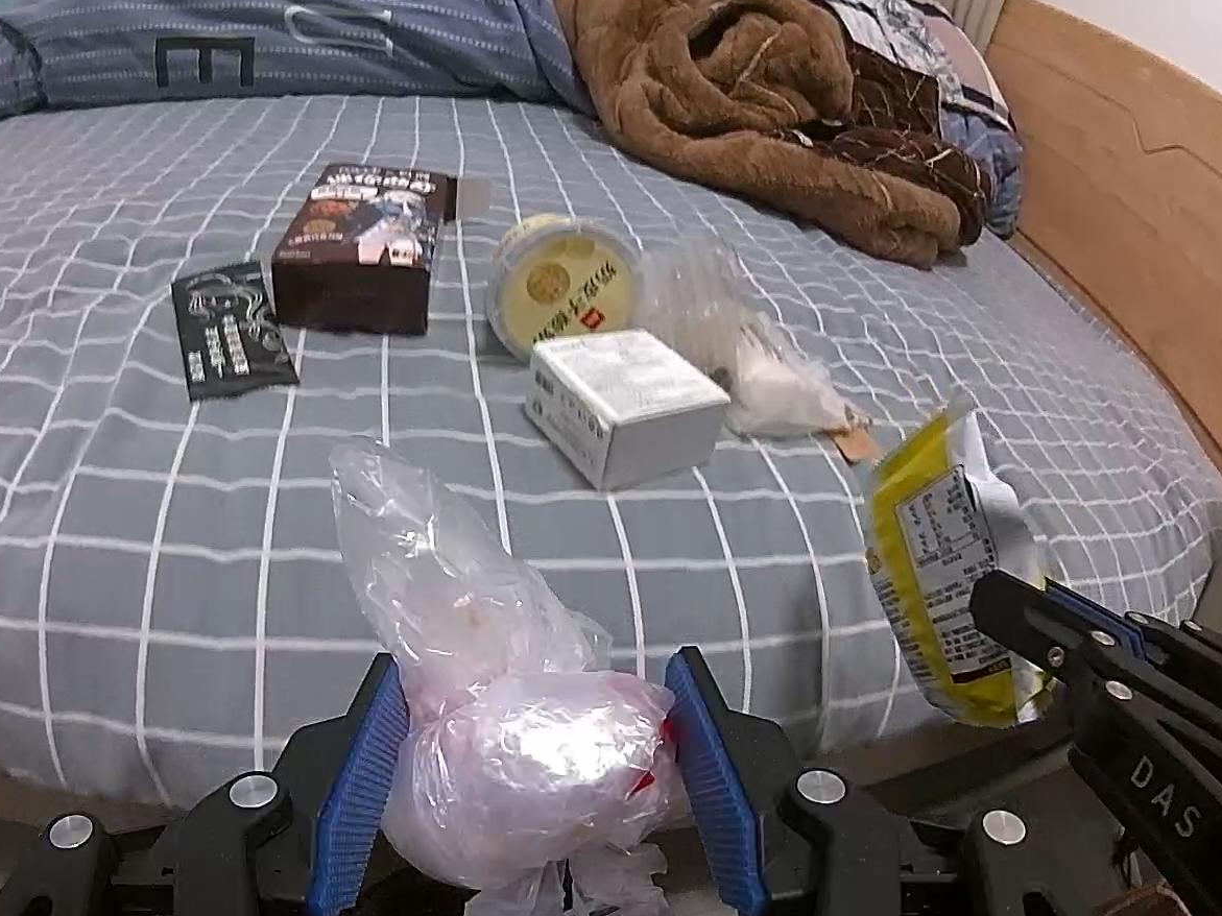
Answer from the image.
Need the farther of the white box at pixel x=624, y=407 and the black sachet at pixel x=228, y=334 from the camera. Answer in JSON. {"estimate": "black sachet"}
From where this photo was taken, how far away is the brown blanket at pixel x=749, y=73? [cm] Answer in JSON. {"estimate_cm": 65.7}
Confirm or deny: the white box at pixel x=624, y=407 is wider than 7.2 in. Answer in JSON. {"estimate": false}
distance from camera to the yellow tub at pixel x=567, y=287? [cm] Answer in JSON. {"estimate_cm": 32.6}
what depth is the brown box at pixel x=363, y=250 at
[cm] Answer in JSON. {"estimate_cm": 32.2}
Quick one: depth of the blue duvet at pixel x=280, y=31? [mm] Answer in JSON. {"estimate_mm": 641}
